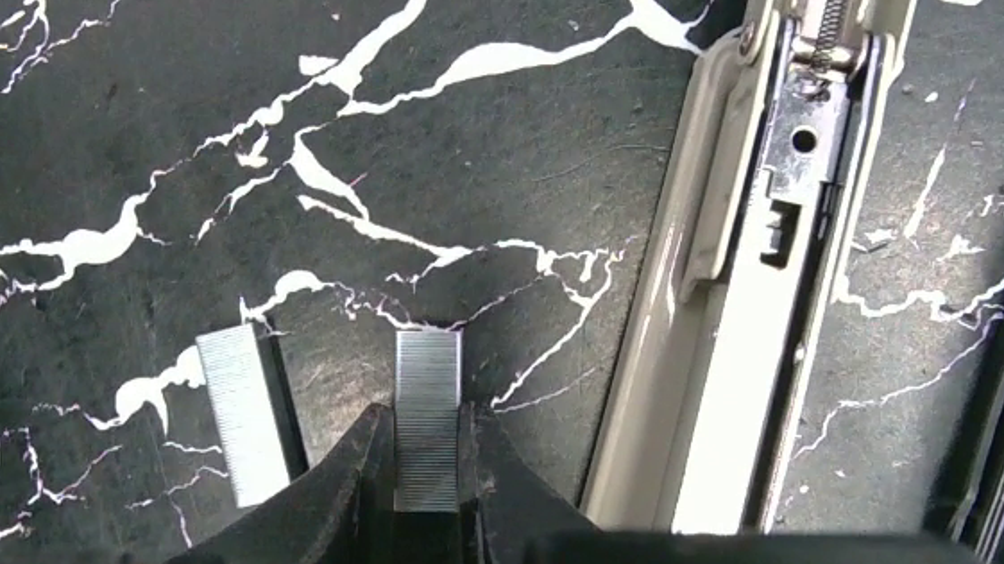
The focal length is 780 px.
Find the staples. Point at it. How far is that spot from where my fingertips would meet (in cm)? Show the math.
Where the fingertips would meet: pixel (425, 422), depth ≈ 14.9 cm
Staples: pixel (428, 366), depth ≈ 15.5 cm
Ahead = object depth − fingertip depth = 15.5 − 14.9 = 0.6 cm
Right of the fingertips ≈ 0.0 cm
Down from the fingertips ≈ -1.0 cm
Total distance = √(ahead² + right² + down²) = √(0.6² + 0.0² + (-1.0)²) = 1.2 cm
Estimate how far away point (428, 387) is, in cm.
15.4
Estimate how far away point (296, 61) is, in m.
0.159
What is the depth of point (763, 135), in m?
0.127
